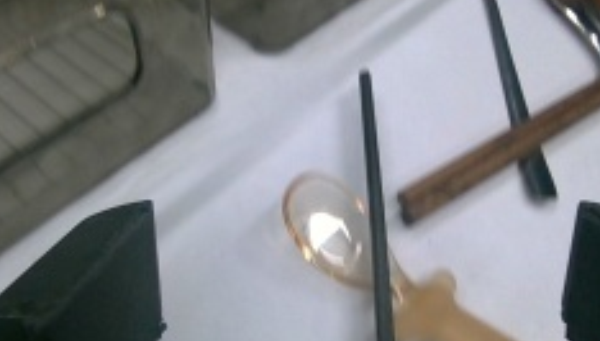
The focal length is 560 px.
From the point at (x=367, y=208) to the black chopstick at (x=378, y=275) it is 3.2 centimeters.
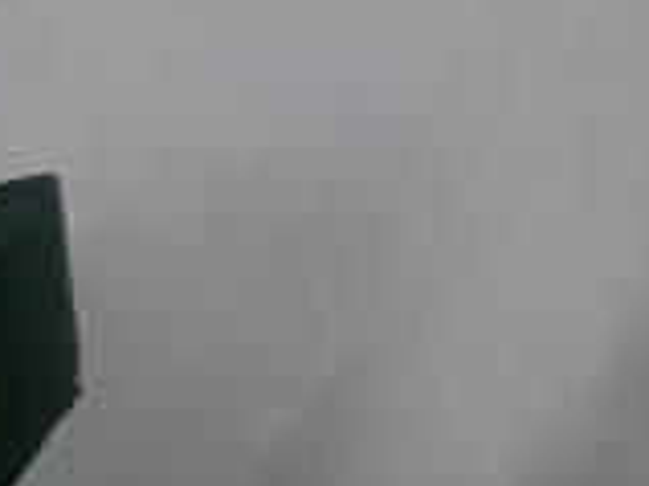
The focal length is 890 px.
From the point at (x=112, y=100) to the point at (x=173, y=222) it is 3.1 centimeters.
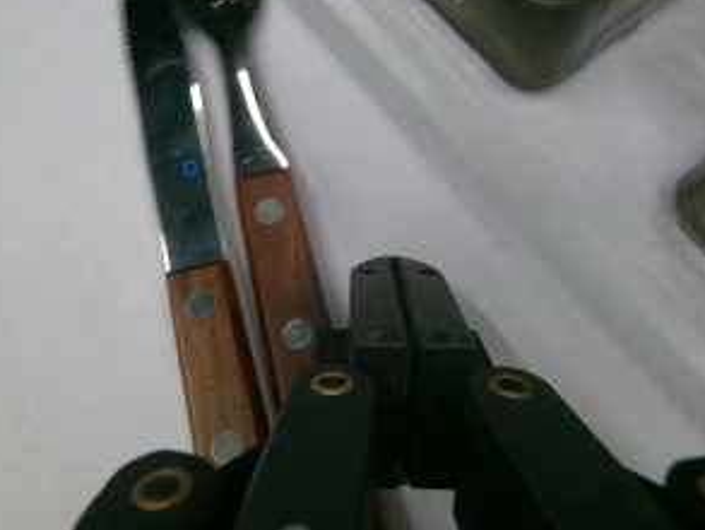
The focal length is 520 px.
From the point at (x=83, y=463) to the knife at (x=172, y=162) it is 6.6 centimeters.
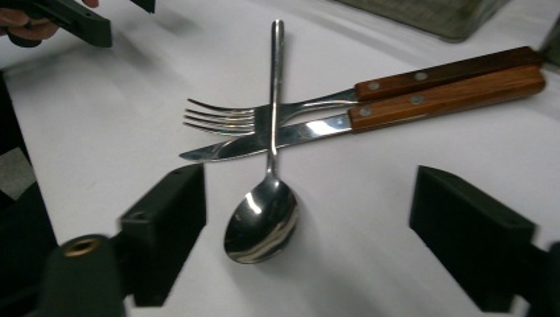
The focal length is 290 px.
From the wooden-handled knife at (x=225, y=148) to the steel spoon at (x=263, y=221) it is 6.0 centimeters.
